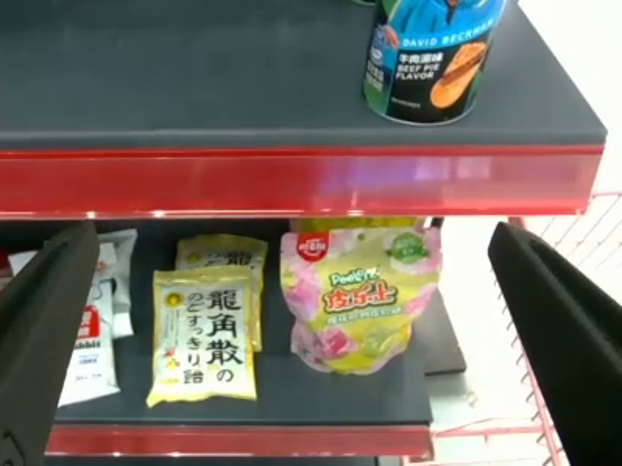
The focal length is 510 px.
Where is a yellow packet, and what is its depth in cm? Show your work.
Location: (208, 318)
Endpoints: (201, 399), (207, 266)
Span in pixels = √((207 - 201)² + (399 - 266)²) = 133 px
Physical span ≈ 19.3 cm
Distance = focal length · physical span / span in pixels = 510 · 19.3 / 133 = 74.0 cm
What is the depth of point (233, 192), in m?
0.300
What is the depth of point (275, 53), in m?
0.347
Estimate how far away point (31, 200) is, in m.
0.299
